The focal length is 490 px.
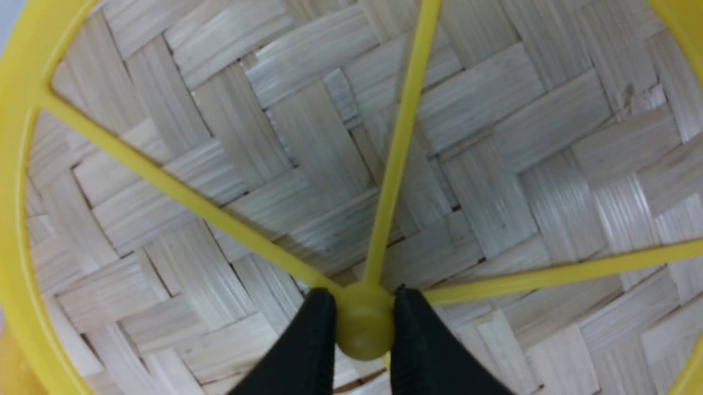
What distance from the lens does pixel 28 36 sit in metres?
0.113

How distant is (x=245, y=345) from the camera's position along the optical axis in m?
0.121

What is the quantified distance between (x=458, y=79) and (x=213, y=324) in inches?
3.25

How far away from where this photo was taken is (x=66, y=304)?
12.2 centimetres

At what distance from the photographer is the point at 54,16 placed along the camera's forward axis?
11.2 cm

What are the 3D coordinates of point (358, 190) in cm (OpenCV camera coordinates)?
(0.1, -0.3, 11.7)

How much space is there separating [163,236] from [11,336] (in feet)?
0.157

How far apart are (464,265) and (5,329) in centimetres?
11.4

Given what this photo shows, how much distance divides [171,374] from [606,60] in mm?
130

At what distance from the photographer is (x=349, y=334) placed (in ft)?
0.341

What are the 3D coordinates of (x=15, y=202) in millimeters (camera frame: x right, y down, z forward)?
(-79, 0, 116)

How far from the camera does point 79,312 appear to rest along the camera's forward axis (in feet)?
0.403

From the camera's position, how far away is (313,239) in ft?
0.385

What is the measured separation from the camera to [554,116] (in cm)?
11.8

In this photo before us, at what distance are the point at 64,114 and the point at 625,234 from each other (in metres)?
0.137

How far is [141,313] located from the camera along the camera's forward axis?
122mm

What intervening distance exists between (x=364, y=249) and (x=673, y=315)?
82 millimetres

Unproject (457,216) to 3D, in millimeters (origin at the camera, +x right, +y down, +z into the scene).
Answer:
(25, 3, 119)
